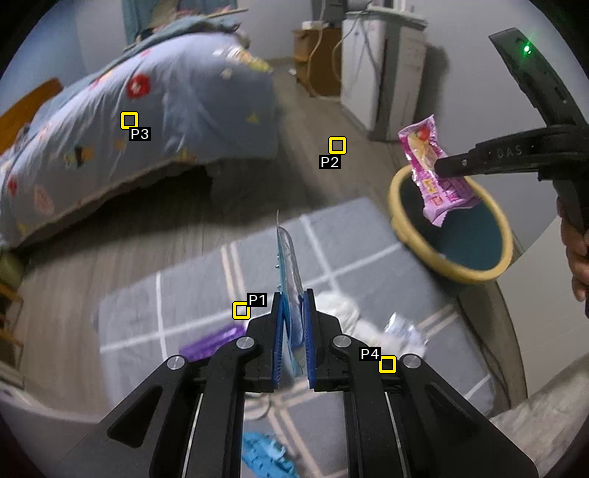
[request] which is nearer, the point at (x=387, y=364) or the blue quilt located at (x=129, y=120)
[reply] point at (x=387, y=364)
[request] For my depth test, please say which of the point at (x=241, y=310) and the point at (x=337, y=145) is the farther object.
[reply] point at (x=337, y=145)
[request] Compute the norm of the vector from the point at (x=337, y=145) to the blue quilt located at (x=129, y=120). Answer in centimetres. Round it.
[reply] 79
